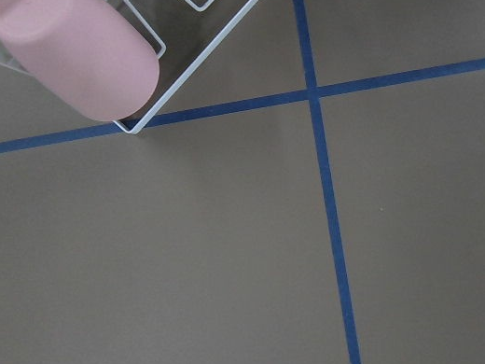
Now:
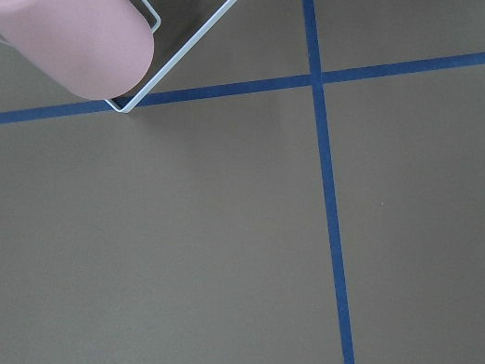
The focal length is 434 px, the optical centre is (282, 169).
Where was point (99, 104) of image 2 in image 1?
[109, 126]
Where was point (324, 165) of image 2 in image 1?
[323, 175]
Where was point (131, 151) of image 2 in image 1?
[141, 169]
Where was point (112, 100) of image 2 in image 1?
[121, 122]
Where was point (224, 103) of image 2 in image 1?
[226, 120]
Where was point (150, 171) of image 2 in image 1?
[159, 187]
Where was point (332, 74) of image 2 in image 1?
[327, 88]
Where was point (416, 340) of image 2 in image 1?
[422, 343]
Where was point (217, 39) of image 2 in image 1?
[218, 61]
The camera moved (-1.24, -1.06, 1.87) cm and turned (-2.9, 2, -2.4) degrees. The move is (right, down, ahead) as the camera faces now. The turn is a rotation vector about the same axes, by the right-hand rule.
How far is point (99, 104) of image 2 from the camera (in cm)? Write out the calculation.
Same point in image 1: (109, 126)
Lens distortion: small
Corrected for the turn = (109, 126) rotated by (2.9, -2, 2.4) degrees = (92, 95)
Parallax in y = 95 − 104 = -9 px, too small to triangulate
Depth ≈ 38.5 cm
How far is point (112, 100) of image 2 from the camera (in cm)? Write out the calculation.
Same point in image 1: (121, 122)
Lens distortion: small
Corrected for the turn = (121, 122) rotated by (2.9, -2, 2.4) degrees = (105, 92)
Parallax in y = 92 − 100 = -8 px, too small to triangulate
Depth ≈ 38.3 cm
